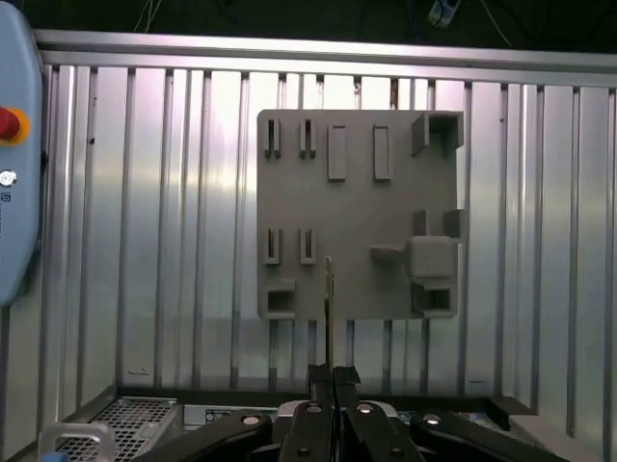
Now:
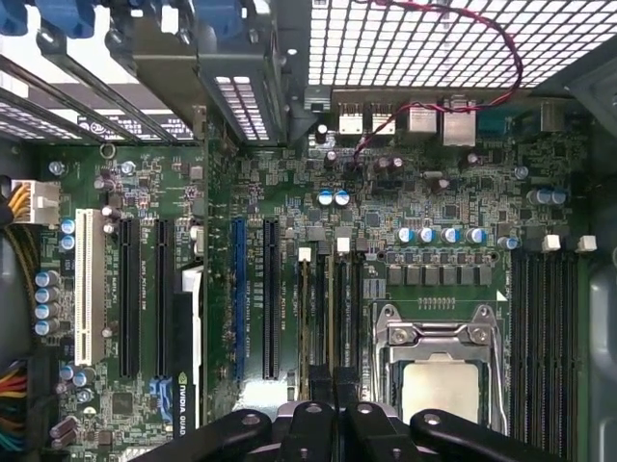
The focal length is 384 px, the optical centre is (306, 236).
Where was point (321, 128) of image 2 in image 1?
hidden
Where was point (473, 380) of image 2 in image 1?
out of view
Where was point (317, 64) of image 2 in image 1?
hidden
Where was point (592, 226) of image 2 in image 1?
out of view
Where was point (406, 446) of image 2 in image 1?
on the gripper
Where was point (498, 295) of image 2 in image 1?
out of view
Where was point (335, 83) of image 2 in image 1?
hidden
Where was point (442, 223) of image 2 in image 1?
out of view
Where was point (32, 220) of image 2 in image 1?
out of view
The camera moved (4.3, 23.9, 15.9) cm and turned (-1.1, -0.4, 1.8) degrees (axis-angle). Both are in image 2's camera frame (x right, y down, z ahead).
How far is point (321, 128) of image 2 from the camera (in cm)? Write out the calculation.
In image 1: hidden, so can't triangulate
Depth ≈ 21.1 cm
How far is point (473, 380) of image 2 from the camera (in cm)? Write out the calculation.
In image 1: out of view, so can't triangulate
Depth ≈ 21.5 cm
